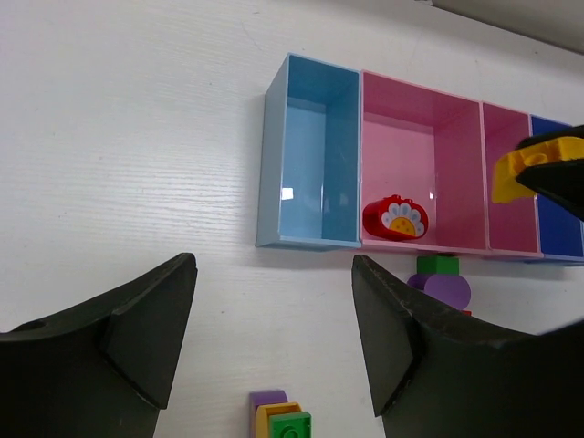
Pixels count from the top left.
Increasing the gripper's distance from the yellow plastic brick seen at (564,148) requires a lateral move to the left.
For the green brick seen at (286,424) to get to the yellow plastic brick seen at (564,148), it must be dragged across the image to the right.
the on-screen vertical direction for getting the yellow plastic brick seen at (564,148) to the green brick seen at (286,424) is down
